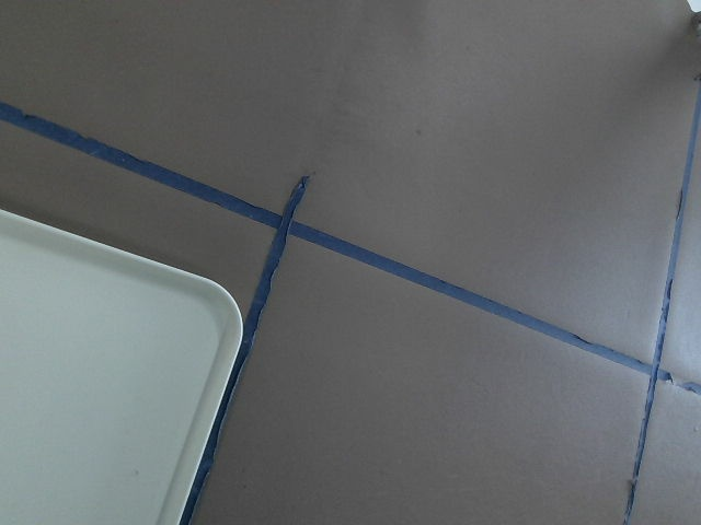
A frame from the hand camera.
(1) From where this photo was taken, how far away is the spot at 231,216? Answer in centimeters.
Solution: ~33.9 centimeters
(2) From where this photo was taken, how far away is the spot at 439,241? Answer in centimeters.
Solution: ~40.6 centimeters
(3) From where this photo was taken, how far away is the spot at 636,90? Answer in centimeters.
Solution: ~51.7 centimeters
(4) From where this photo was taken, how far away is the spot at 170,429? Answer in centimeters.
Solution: ~31.3 centimeters
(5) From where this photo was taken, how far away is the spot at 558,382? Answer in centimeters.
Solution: ~44.9 centimeters
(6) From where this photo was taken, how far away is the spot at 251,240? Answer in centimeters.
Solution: ~34.3 centimeters
